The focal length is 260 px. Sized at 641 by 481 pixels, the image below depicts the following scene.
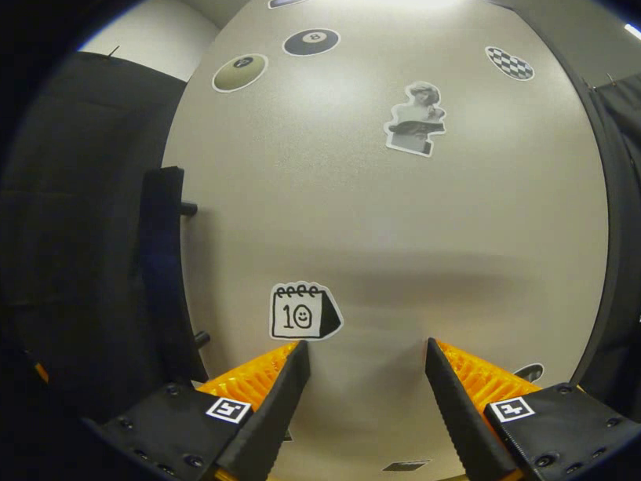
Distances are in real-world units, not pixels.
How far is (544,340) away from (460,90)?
0.698ft

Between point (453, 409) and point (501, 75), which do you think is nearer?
point (453, 409)

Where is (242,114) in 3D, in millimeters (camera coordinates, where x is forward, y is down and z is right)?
(146, -95, -57)

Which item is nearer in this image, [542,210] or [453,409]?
[453,409]

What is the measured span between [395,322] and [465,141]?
0.429ft

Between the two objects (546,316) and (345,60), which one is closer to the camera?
(546,316)

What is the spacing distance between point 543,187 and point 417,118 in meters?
0.101

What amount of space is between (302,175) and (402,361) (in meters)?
0.137

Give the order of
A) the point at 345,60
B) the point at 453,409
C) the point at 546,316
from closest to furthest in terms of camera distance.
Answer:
the point at 453,409 → the point at 546,316 → the point at 345,60

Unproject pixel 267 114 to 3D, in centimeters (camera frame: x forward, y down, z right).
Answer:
(14.3, -9.2, -3.8)

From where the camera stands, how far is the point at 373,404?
0.423 feet

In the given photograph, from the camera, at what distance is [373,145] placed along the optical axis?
13.2 centimetres

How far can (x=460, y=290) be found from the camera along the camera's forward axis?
0.123 m

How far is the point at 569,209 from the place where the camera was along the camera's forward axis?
10.9 centimetres

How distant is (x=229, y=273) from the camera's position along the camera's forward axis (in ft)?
0.473

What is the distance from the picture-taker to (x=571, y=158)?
107 millimetres

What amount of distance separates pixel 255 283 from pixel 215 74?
0.193 metres

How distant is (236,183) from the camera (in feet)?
0.474

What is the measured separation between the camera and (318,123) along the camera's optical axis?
138 mm

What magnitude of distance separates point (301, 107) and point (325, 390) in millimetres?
205

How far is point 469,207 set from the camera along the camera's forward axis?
4.84 inches

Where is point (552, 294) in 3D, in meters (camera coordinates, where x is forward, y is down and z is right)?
(0.110, 0.043, 0.153)

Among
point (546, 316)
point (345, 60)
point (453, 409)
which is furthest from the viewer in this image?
point (345, 60)
